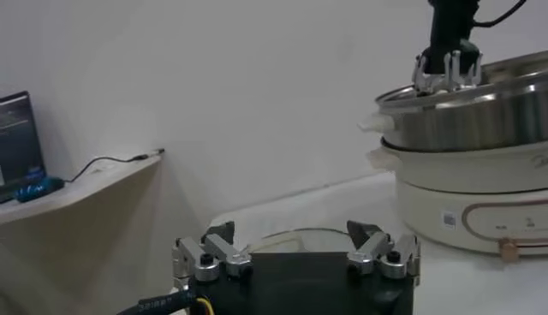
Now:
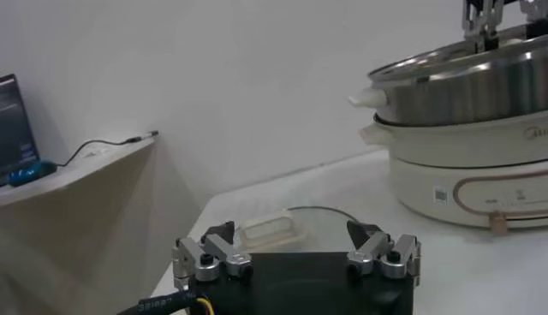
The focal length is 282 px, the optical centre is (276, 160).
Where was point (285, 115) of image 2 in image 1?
[291, 136]
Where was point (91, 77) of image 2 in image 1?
[102, 96]
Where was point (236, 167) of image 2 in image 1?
[241, 186]
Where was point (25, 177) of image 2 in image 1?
[33, 193]
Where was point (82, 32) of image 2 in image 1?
[96, 53]
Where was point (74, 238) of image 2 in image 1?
[74, 255]
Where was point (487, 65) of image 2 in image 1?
[493, 96]
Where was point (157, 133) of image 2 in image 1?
[163, 151]
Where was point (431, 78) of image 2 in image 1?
[437, 106]
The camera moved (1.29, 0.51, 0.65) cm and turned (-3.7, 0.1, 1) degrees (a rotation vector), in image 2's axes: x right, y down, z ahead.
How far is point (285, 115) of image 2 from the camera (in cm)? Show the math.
Match in image 1: (291, 136)
Lens distortion: small
Corrected for the turn = (291, 136) rotated by (3.7, -0.1, -1) degrees = (290, 117)
Disparity in x = 290 - 285 = 5 px, too small to triangulate
Estimated depth ≈ 74.0 cm
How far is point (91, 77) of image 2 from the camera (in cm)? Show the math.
Match in image 1: (102, 96)
Lens distortion: small
Corrected for the turn = (102, 96) rotated by (3.7, -0.1, -1) degrees = (97, 80)
Disparity in x = 97 - 91 = 6 px, too small to triangulate
Estimated depth ≈ 73.1 cm
